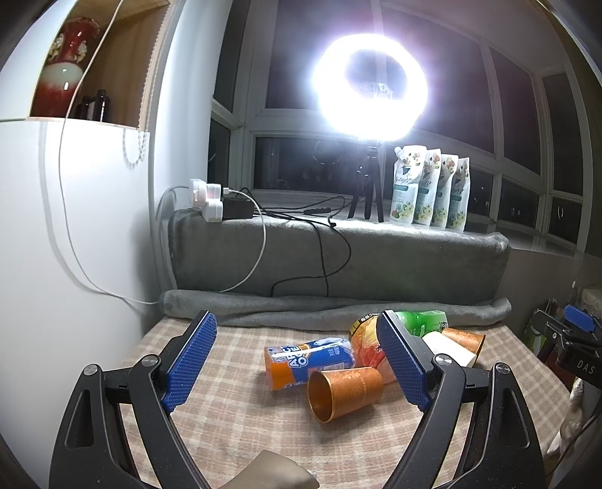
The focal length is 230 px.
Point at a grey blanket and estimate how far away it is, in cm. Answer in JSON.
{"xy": [235, 309], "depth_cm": 42.2}
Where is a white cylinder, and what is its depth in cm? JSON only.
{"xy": [440, 343], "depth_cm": 28.4}
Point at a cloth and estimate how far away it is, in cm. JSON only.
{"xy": [230, 416], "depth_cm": 22.9}
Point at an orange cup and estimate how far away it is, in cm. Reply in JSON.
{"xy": [335, 392], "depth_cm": 21.9}
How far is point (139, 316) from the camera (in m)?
0.40
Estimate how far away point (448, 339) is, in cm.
29.0
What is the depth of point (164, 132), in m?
0.42
